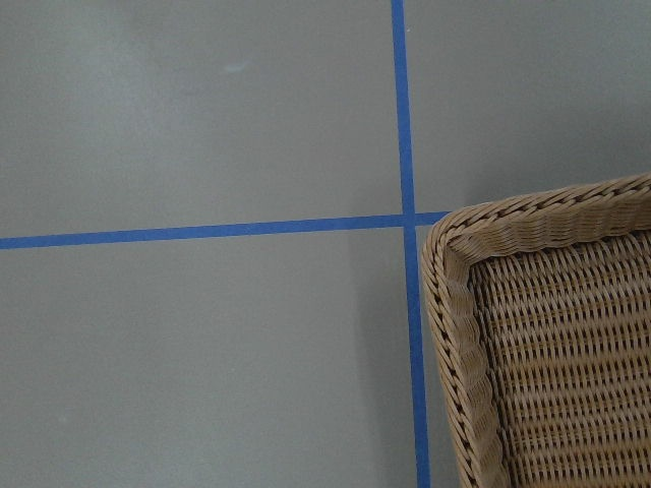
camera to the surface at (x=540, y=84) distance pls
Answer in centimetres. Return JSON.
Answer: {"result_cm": 37.8}
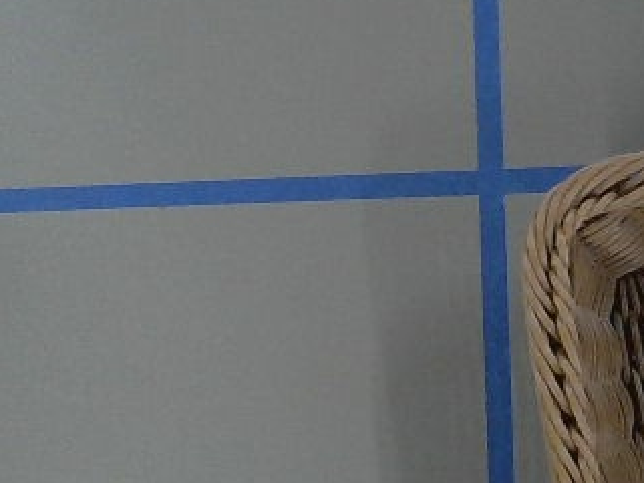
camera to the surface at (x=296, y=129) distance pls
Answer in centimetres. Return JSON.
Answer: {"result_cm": 38.3}
